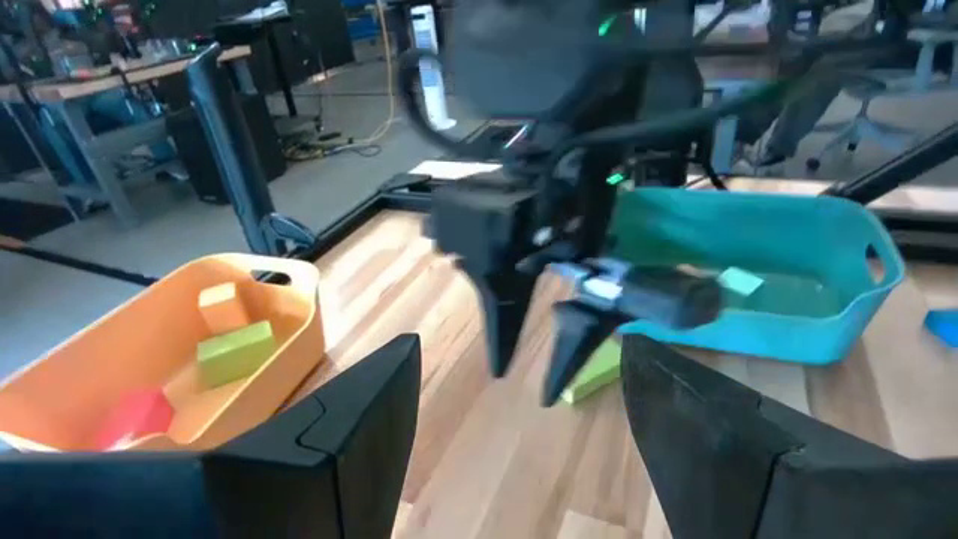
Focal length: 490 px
To get to the red block @ (141, 416) in this view, which way must the teal tray @ (800, 240) slide, left or right? Answer in JSON. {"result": "left"}
If someone slid the orange block @ (220, 301) over to the red block @ (141, 416), would it travel up or down in the frame? Answer in JSON. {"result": "down"}
Which horizontal direction does the teal tray @ (800, 240) take toward the green block @ (234, 352) in this image, right or left? Answer in JSON. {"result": "left"}
Compared with the orange block @ (220, 301), is the teal tray @ (800, 240) further right or left in the photo? Answer in JSON. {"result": "right"}
Is the green block @ (234, 352) located up or down from the teal tray @ (800, 240), as seen in the picture? Answer in JSON. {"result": "down"}
